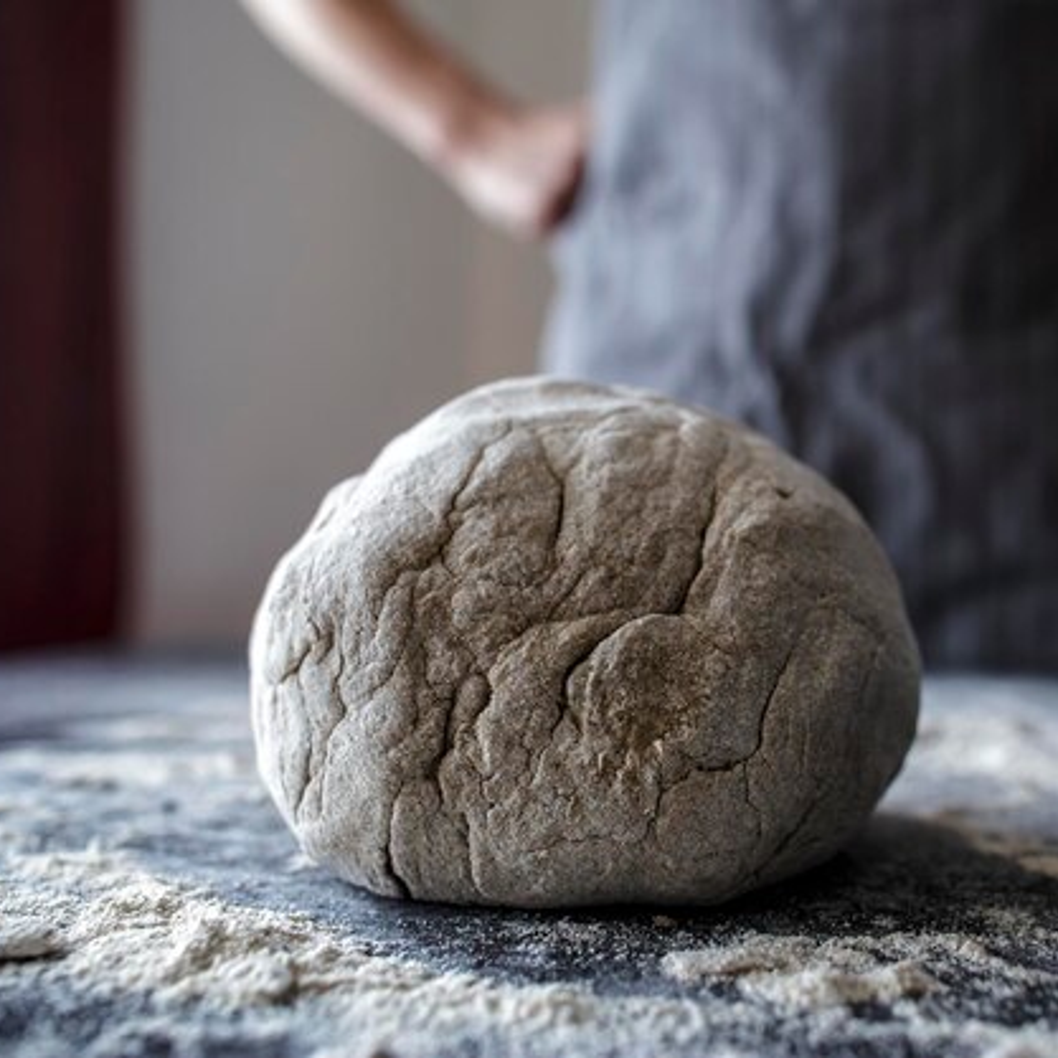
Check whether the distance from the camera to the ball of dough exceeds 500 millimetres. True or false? True.
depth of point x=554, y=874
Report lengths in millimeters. 608 millimetres.
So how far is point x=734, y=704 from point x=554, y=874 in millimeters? 72 millimetres.
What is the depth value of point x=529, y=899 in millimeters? 613 millimetres.
